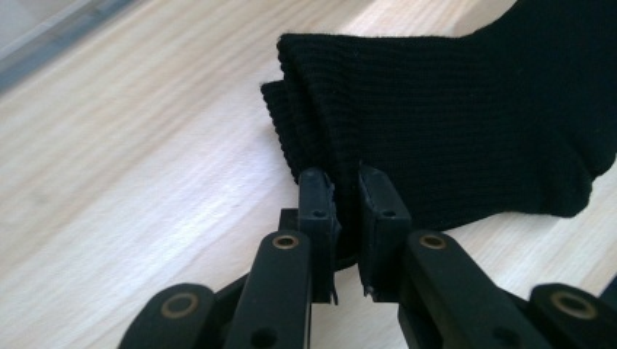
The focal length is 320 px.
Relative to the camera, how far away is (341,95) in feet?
0.34

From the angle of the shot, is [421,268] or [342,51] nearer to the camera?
[421,268]

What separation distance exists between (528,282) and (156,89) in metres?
0.19

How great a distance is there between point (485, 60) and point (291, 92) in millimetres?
96

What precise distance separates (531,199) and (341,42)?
0.10 metres

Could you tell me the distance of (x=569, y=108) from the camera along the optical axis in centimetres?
13.5

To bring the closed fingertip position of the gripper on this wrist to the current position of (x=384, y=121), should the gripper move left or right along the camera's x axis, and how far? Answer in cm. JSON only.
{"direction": "right", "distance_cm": 1.8}

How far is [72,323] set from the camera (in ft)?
0.41

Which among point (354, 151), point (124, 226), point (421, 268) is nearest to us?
point (421, 268)

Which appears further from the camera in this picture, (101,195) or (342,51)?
(101,195)

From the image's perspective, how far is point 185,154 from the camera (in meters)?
0.14

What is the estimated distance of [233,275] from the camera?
132mm

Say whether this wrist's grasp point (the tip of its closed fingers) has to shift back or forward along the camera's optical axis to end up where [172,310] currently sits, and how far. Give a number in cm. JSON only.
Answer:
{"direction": "back", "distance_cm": 5.7}

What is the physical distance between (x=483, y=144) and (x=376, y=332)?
0.294 ft

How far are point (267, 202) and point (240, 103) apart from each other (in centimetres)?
4.7

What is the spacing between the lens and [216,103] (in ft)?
0.47

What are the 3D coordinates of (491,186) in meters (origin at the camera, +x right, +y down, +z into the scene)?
(0.073, 0.005, 0.124)

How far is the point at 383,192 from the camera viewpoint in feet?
0.28

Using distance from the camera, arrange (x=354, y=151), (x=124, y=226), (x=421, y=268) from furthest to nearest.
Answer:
(x=124, y=226)
(x=354, y=151)
(x=421, y=268)

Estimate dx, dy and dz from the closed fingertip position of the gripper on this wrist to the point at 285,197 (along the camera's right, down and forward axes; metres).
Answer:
(-0.020, 0.004, 0.027)

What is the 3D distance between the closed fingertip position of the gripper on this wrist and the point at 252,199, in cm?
4.3

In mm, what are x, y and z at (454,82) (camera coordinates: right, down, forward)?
(62, -39, 132)

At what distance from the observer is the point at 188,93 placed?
5.68 inches

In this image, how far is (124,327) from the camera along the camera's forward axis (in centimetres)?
12.6

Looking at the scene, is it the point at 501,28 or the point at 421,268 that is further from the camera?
the point at 501,28

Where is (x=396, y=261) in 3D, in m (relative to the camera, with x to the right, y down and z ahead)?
(0.022, 0.022, 0.078)

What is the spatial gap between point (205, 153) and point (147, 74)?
0.05 meters
